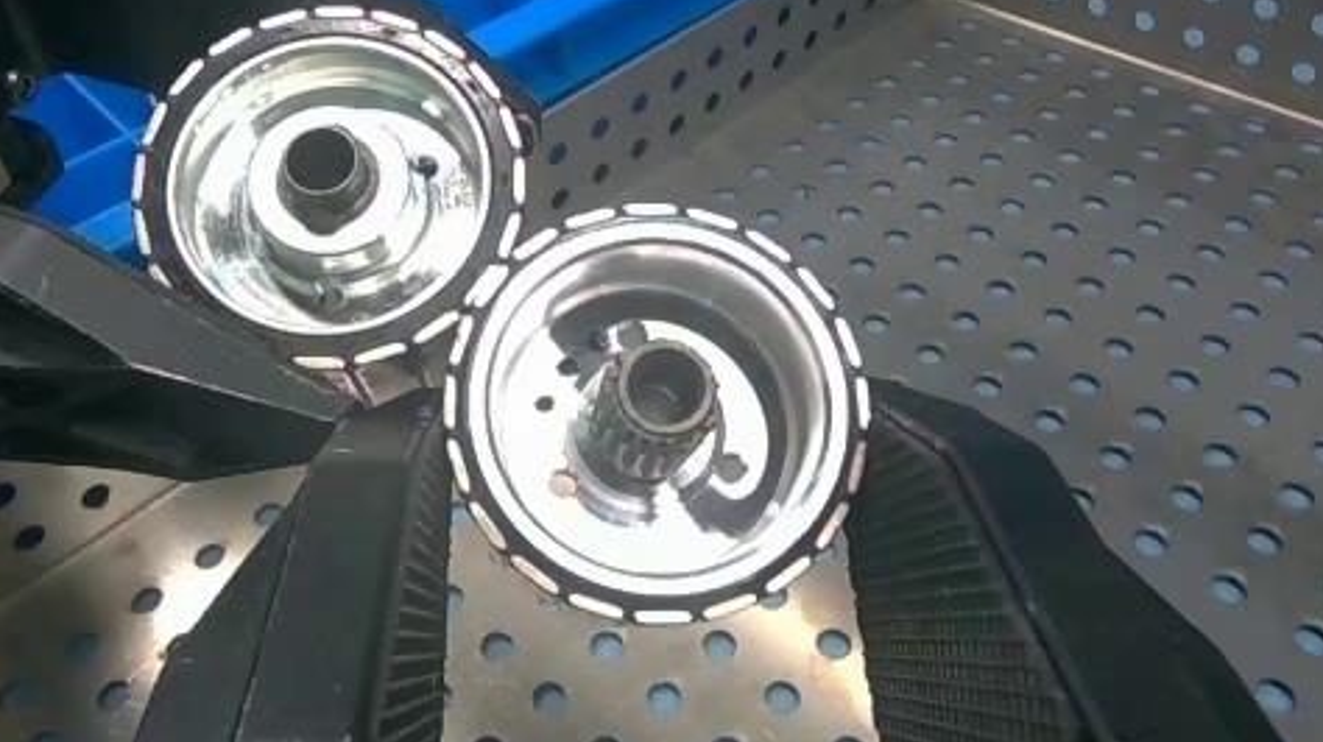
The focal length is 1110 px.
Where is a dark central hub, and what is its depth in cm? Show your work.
Position in the image: (325, 174)
Opposite edges: (290, 145), (359, 214)
Span in the image = √((359 - 290)² + (214 - 145)²) = 98 px
True span ≈ 1.1 cm
Distance from the camera = focal length × true span / span in the image = 1110 × 1.1 / 98 = 12.5 cm
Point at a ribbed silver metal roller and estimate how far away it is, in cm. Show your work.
Position in the image: (654, 389)
Opposite edges: (447, 384), (865, 444)
Span in the image = √((865 - 447)² + (444 - 384)²) = 422 px
True span ≈ 3.6 cm
Distance from the camera = focal length × true span / span in the image = 1110 × 3.6 / 422 = 9.5 cm
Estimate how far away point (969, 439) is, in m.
0.08
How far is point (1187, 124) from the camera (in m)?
0.33
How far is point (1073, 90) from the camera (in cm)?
34.8
